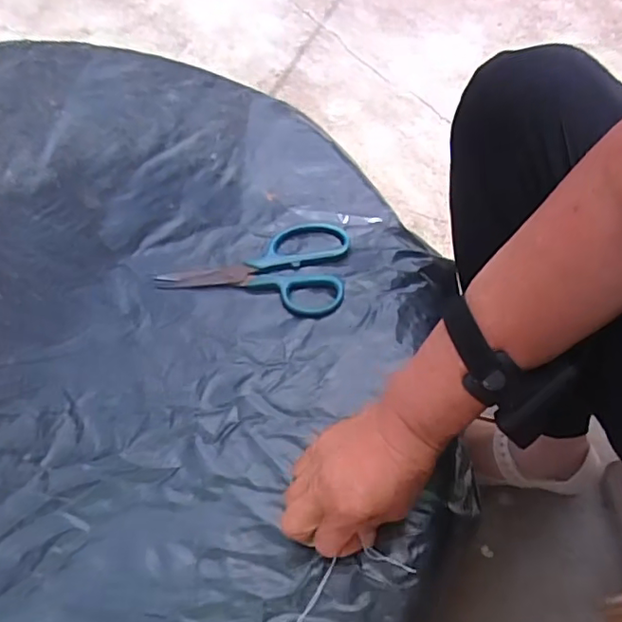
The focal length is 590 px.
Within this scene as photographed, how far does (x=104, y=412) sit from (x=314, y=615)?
0.240 m

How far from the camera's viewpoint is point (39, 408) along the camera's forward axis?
537 millimetres

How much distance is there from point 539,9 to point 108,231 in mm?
1141

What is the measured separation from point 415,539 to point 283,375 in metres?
0.182

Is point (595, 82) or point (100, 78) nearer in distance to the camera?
point (595, 82)

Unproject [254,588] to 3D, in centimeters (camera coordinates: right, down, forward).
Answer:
(-3.9, 20.6, 44.9)

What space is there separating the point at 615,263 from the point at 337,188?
15.09 inches

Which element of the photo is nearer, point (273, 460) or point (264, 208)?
point (273, 460)

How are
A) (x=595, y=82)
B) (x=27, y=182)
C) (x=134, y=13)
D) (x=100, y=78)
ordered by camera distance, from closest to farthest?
(x=595, y=82) → (x=27, y=182) → (x=100, y=78) → (x=134, y=13)

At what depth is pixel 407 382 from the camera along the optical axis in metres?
0.400

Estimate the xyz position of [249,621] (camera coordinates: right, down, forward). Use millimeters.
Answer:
(-42, 225, 437)

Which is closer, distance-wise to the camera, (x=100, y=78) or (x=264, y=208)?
(x=264, y=208)

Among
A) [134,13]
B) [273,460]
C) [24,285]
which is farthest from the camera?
[134,13]

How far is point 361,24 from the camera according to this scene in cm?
121.7

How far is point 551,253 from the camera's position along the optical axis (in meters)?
0.322

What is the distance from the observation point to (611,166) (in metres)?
0.296

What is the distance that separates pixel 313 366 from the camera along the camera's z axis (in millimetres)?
546

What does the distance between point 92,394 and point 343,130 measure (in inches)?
27.45

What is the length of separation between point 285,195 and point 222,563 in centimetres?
36.7

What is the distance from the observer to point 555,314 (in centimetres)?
33.7

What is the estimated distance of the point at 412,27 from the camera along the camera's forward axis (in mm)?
1222

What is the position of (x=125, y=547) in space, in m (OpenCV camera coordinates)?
(-0.136, 0.178, 0.470)

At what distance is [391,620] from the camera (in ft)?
1.428
